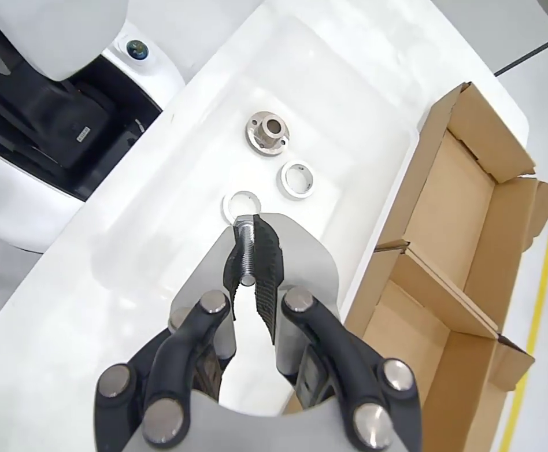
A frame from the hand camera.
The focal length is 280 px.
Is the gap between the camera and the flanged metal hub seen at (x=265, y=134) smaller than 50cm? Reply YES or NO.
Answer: YES.
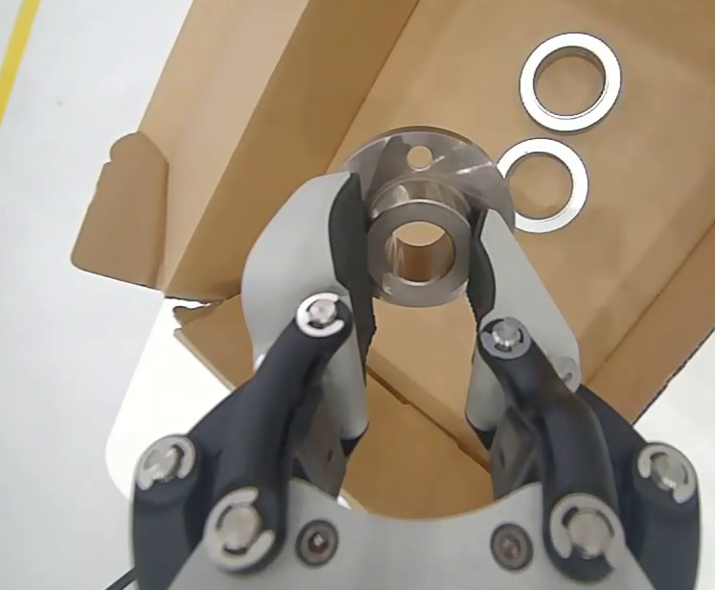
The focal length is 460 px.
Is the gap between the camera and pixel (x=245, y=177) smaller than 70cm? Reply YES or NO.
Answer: YES.
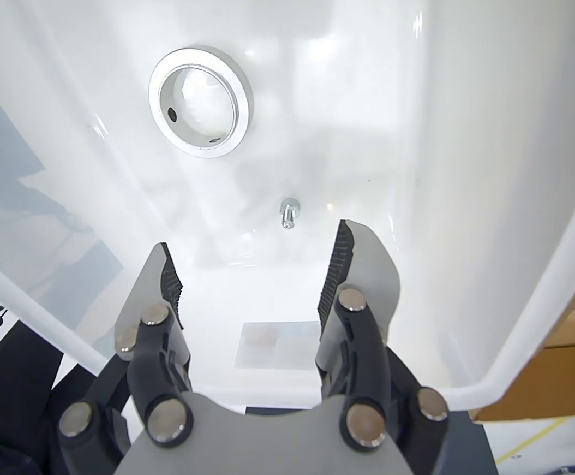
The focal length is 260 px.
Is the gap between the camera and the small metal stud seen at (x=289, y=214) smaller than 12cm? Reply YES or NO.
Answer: NO.
